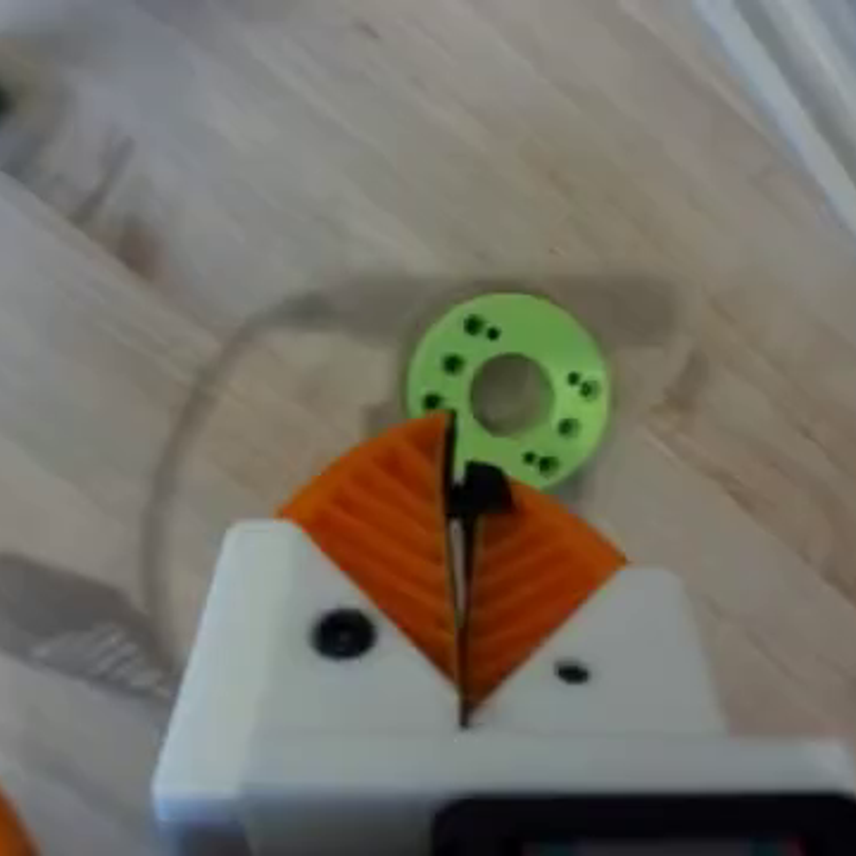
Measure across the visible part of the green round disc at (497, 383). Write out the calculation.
True size ≈ 9.0 cm
Opposite edges: (409, 363), (608, 408)
Size in pixels = √((608 − 409)² + (408 − 363)²) = 204 px
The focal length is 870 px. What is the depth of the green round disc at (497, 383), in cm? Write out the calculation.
Depth = focal length × true size ÷ size in pixels = 870 × 9.0 ÷ 204 = 38.4 cm
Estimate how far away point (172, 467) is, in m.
0.388
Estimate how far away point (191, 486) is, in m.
0.390
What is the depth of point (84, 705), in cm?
39.8
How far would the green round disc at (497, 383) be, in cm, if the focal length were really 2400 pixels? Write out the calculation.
Depth = focal length × true size ÷ size in pixels = 2400 × 9.0 ÷ 204 = 105.9 cm
